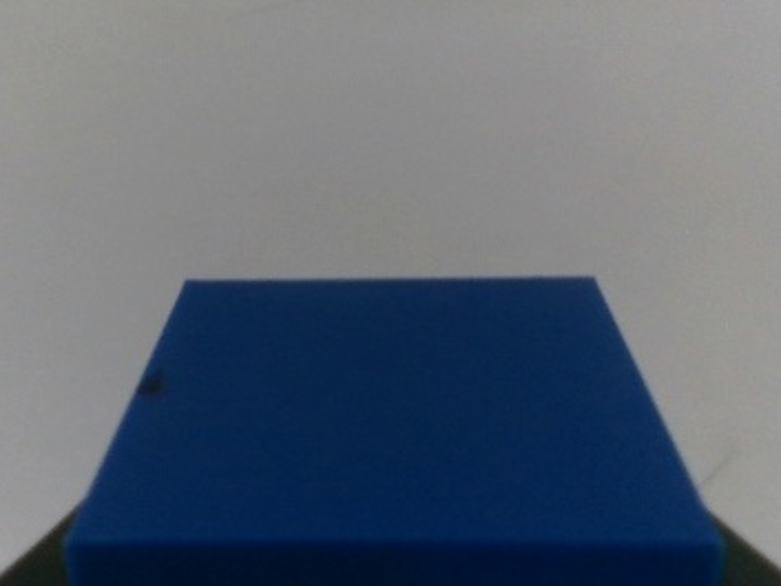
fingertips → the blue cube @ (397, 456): 2 cm.
